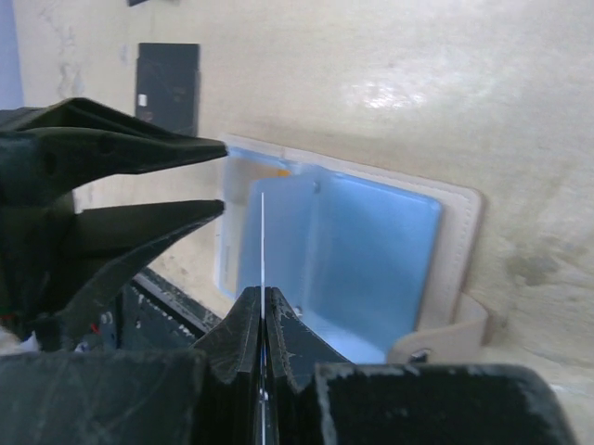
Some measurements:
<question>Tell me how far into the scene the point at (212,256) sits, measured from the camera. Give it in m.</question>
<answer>Somewhere near 0.282 metres.</answer>
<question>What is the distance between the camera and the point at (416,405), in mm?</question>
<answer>That's 31 millimetres.</answer>
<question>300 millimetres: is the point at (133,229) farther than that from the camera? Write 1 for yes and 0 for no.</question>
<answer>0</answer>
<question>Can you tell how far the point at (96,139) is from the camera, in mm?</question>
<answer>It's roughly 145 millimetres from the lens.</answer>
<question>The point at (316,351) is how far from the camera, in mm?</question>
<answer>Around 83 millimetres.</answer>
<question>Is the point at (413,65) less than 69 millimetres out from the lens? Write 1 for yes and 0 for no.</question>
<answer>0</answer>
